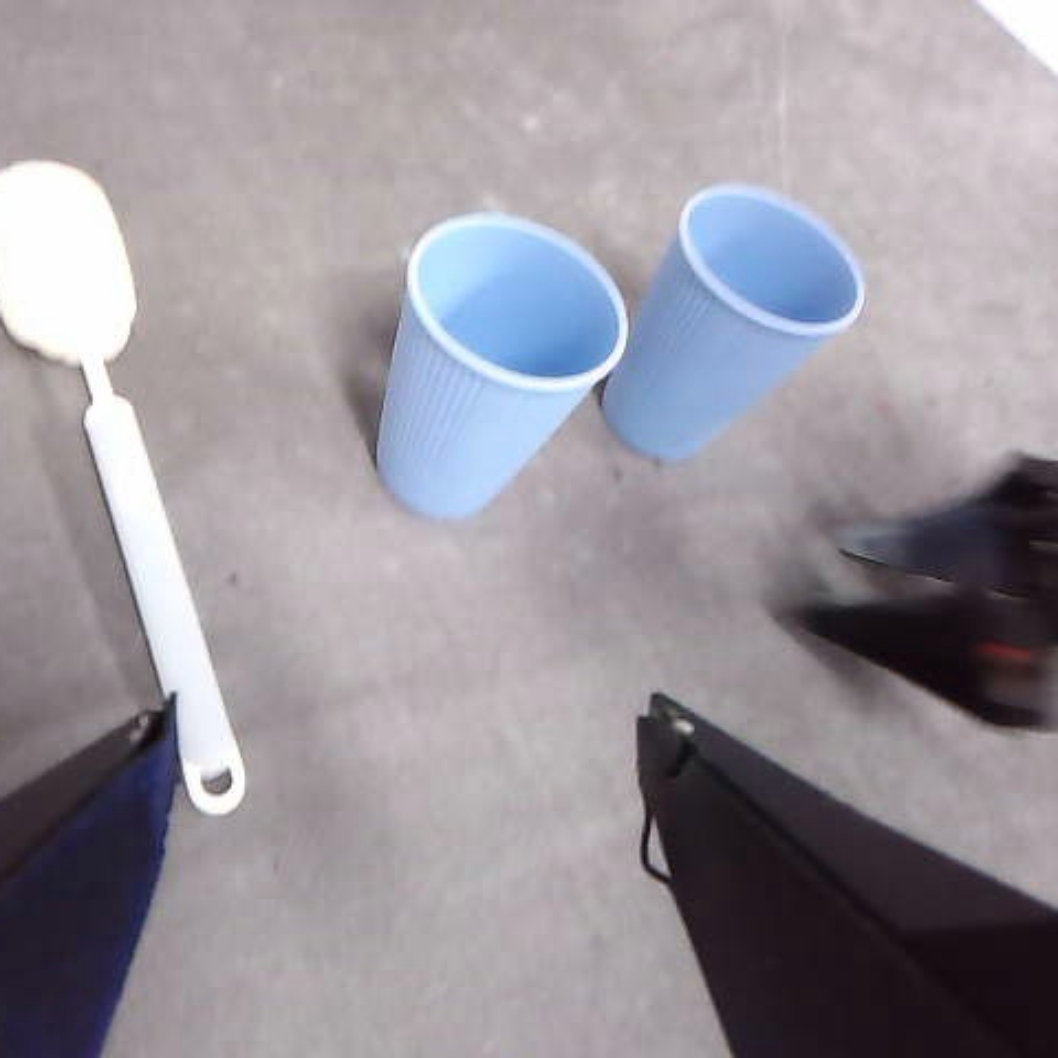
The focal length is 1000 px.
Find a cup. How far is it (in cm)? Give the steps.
Pixel: (514, 325)
Endpoints: (480, 507), (531, 223)
Size in pixels = √((531 − 480)² + (507 − 223)²) = 289 px
True size ≈ 11.7 cm
Distance from the camera = focal length × true size / size in pixels = 1000 × 11.7 / 289 = 40.5 cm
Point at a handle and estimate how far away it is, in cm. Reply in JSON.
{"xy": [181, 660], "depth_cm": 35.7}
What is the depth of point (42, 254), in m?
0.40
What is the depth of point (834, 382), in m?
0.56
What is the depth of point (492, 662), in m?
0.40
